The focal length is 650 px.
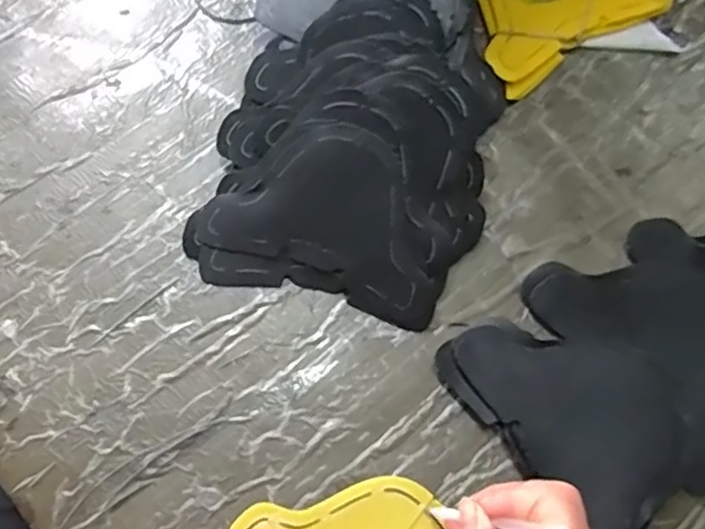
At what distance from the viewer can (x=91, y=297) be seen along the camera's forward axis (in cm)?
35.9

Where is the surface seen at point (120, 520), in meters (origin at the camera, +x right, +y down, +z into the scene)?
(-0.120, 0.133, 0.322)

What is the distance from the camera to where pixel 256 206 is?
14.57 inches

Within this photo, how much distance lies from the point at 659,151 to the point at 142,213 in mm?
323

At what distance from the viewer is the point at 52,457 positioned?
1.073 ft

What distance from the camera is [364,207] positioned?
1.209 ft

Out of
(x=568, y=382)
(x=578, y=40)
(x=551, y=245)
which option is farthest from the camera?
(x=578, y=40)

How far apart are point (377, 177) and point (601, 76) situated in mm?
179

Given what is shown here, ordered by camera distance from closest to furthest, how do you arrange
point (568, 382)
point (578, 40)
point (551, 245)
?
point (568, 382), point (551, 245), point (578, 40)

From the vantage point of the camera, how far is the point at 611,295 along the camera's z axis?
1.268ft

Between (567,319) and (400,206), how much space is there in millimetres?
114

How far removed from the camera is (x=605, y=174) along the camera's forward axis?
42.1cm

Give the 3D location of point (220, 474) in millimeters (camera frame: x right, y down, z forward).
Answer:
(-70, 112, 336)

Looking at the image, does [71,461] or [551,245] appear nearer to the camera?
[71,461]

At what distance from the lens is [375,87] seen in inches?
14.71

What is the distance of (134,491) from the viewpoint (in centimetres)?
32.8

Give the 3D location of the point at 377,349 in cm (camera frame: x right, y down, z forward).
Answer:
(1.4, 4.9, 37.0)

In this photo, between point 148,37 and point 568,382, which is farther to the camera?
point 148,37

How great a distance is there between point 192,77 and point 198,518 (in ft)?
0.88

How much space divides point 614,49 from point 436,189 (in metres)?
0.17

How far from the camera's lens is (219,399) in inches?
13.76

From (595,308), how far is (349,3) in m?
0.22
